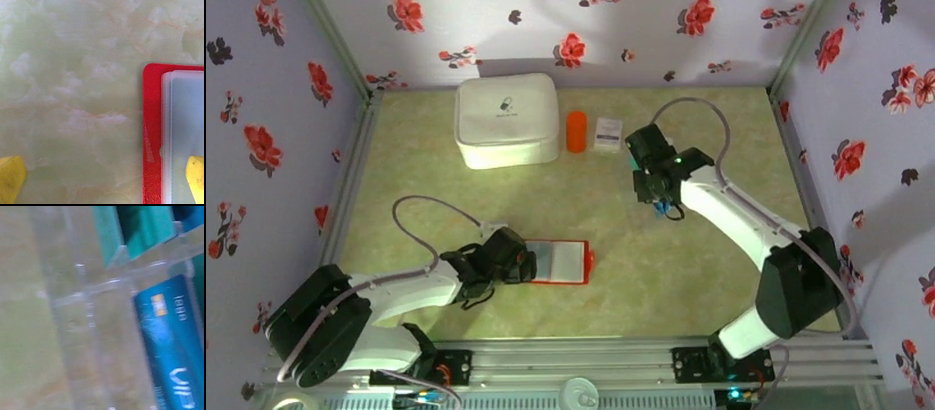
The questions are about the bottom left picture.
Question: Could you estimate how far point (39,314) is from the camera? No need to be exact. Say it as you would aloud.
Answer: Two hundred twenty-nine millimetres.

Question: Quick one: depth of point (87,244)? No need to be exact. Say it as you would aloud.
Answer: Two hundred thirty millimetres.

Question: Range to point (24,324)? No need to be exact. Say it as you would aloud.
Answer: Two hundred twenty-nine millimetres.

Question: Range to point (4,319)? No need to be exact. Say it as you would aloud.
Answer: Two hundred thirty-one millimetres.

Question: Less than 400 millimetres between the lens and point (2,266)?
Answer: Yes.

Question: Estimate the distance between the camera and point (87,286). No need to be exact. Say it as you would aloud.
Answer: Two hundred twenty-eight millimetres.

